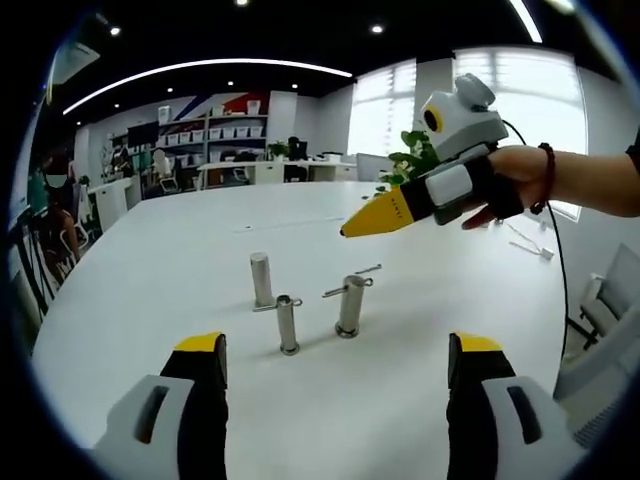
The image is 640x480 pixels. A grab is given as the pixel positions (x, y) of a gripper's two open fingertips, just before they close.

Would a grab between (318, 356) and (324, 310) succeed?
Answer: No

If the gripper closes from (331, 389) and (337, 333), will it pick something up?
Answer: No

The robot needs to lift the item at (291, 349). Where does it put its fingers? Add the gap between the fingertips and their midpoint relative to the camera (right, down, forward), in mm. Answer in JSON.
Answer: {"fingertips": [[267, 317], [308, 335]], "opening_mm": 41, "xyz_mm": [-39, 71, 168]}

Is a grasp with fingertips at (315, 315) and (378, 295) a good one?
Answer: Yes

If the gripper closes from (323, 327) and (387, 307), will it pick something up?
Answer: No

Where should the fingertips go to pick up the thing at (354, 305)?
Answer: [[316, 314], [380, 299]]

